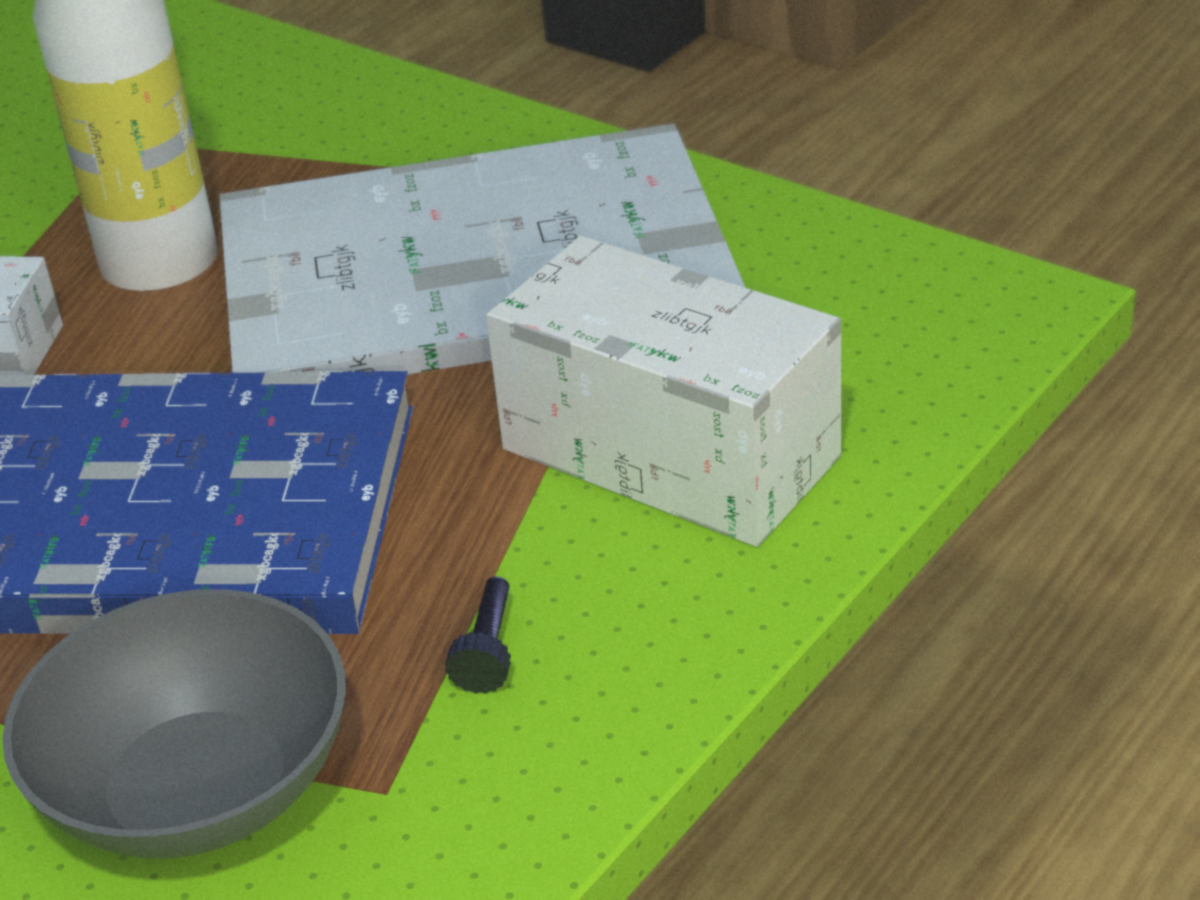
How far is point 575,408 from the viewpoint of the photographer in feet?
2.83

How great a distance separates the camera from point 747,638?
2.643ft

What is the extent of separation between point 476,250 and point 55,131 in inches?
11.82

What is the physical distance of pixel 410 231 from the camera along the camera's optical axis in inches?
40.38

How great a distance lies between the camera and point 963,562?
192.1 centimetres

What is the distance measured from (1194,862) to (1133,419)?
1.857 ft

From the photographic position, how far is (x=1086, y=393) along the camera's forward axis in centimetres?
210.6

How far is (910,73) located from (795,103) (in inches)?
6.35

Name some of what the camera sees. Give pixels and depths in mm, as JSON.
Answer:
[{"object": "bowl", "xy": [176, 722], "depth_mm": 784}, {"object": "box", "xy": [669, 386], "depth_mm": 821}]

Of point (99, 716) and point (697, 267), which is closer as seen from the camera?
point (99, 716)

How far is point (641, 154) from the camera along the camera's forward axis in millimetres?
1068

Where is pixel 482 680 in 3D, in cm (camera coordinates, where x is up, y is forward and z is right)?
(-8.7, 78.7, -4.5)

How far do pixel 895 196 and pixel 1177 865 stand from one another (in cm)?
101.2

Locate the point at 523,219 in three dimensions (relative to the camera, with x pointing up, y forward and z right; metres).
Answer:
(0.114, 1.027, -0.038)

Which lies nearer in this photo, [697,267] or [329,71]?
[697,267]

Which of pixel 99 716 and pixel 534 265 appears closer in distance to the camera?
pixel 99 716

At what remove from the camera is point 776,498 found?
2.771 ft

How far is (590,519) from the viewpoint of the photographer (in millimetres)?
868
